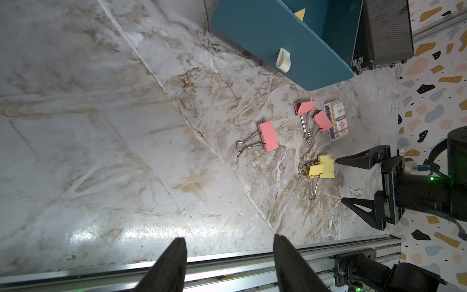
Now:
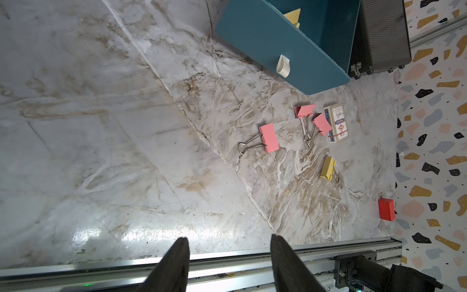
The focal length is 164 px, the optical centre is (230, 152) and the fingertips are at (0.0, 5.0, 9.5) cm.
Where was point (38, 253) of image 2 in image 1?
[25, 260]
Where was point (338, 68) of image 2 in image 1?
[342, 61]
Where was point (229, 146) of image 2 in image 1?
[227, 144]
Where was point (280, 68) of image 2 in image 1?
[280, 63]
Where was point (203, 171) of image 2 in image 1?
[200, 172]
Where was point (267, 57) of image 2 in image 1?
[267, 50]
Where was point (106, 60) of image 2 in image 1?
[94, 54]
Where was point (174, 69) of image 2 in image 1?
[168, 65]
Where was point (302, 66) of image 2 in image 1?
[304, 60]
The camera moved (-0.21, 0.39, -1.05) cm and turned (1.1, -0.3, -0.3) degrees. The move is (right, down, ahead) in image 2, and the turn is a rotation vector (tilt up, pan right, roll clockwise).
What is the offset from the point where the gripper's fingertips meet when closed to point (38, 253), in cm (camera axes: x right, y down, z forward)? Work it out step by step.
Same point in image 1: (25, 260)
Lens distortion: small
Corrected for the turn = (25, 260) rotated by (-1.1, 0.3, 0.3) degrees = (24, 263)
Parallax in x = 24 - 38 = -14 px
Pixels from centre = 24 - 230 = -206 px
Depth = (focal length × move right - pixels from centre × move ahead) / parallax = (164 × (-0.21) - (-206) × (-1.05)) / (-14) = (-34.44 - 216.3) / (-14) = -250.74 / (-14) = 17.9 cm
Right of the camera ≈ -21.1 cm
Down from the camera ≈ 10.3 cm
From the fingertips = (right, down, depth) - fingertips = (-21.1, 10.3, 17.9) - (0.0, 5.0, 9.5) = (-21.1, 5.3, 8.4) cm
Would closing now pinch that exact spot? no
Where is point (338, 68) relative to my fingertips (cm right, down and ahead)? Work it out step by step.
Same point in image 1: (342, 61)
Lens distortion: small
Corrected for the turn = (342, 61) rotated by (-1.1, 0.3, 0.3) degrees = (343, 65)
Parallax in x = 343 - 338 = 5 px, too small to triangulate
Estimated depth ≈ 20.6 cm
Right of the camera ≈ 13.6 cm
Down from the camera ≈ -9.9 cm
From the fingertips = (right, down, depth) - fingertips = (13.6, -9.9, 20.6) - (0.0, 5.0, 9.5) = (13.6, -14.9, 11.1) cm
Would closing now pinch that exact spot? no
